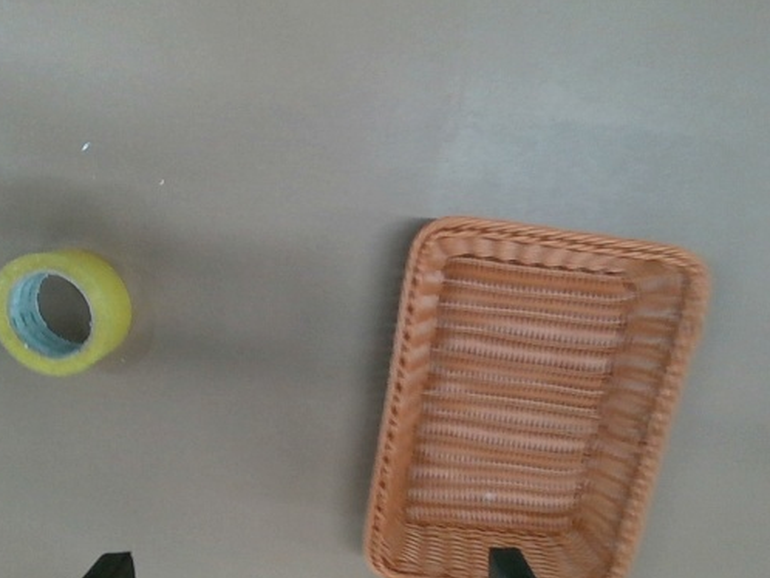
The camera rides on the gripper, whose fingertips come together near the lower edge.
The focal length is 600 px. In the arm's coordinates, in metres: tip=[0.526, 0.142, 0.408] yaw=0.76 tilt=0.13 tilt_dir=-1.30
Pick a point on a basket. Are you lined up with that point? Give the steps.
Basket: at (543, 343)
Where the gripper would land: (363, 308)
Error right in the image ≈ 0.166 m
Error up in the image ≈ -0.032 m
Image right, in the arm's axes = (cos(yaw), sin(yaw)) = (cos(0.76), sin(0.76)) = (0.725, 0.689)
Image up, in the arm's axes = (-sin(yaw), cos(yaw)) = (-0.689, 0.725)
Move = error right × image right + error up × image up = 0.166 × (0.725, 0.689) + (-0.032) × (-0.689, 0.725) = (0.142, 0.091) m
Target = tip + move = (0.526, 0.142) + (0.142, 0.091) = (0.668, 0.233) m
Distance to move = √(0.142² + 0.091²) = 0.169 m
Lined up (within 0.02 m)? 0.169 ≥ 0.02, so no
